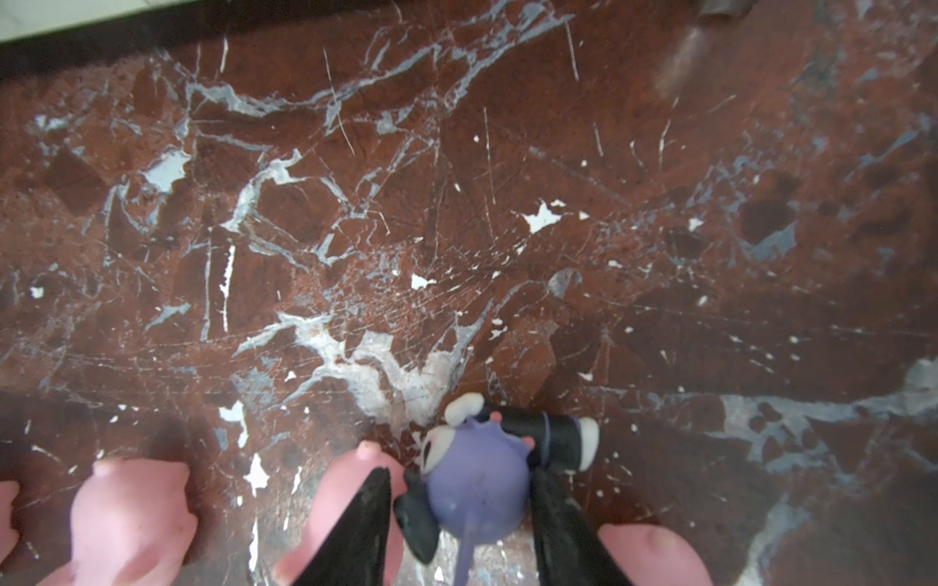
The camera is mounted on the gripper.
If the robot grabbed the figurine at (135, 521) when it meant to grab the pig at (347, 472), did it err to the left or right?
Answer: left
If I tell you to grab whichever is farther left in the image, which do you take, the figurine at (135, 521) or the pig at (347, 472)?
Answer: the figurine
